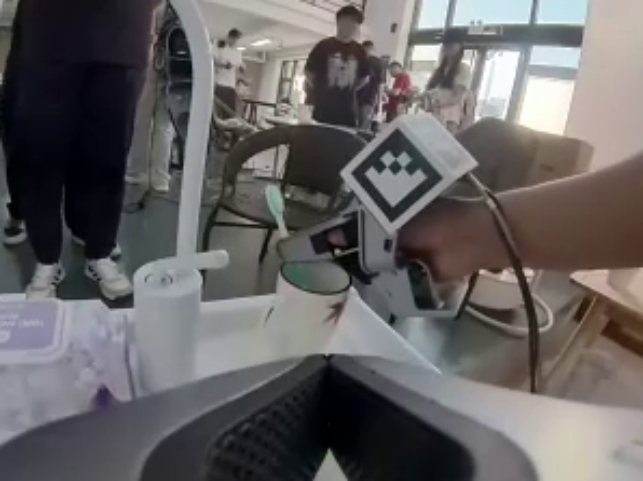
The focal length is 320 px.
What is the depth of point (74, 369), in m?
0.182
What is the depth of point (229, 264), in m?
1.433
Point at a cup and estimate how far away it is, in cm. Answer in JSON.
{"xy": [316, 290], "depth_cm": 31.2}
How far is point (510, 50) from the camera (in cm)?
441.1
